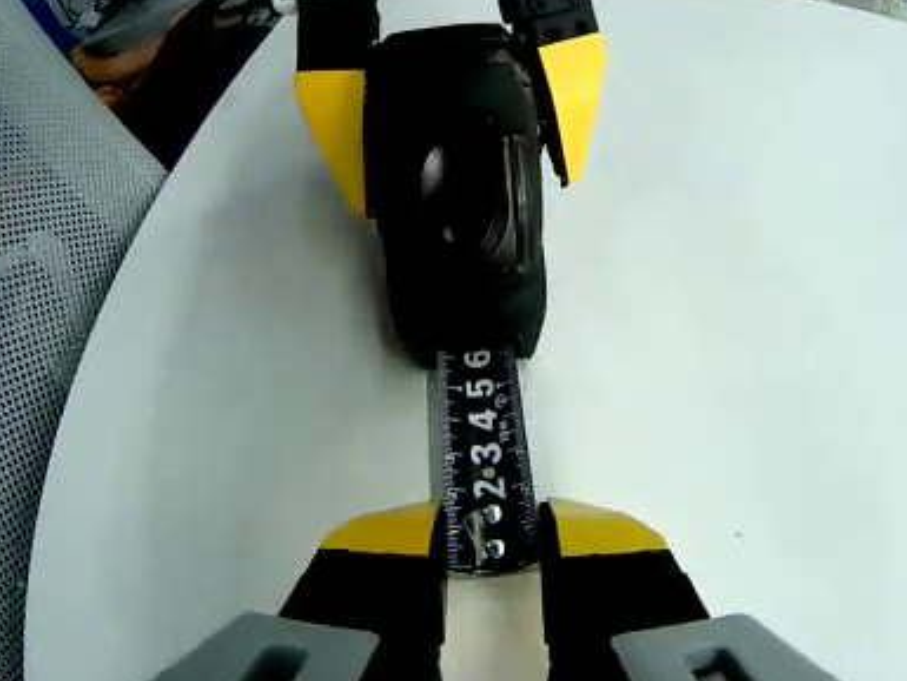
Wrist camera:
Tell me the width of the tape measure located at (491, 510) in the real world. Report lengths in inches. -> 0.9
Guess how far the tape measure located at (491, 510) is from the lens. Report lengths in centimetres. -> 11.5
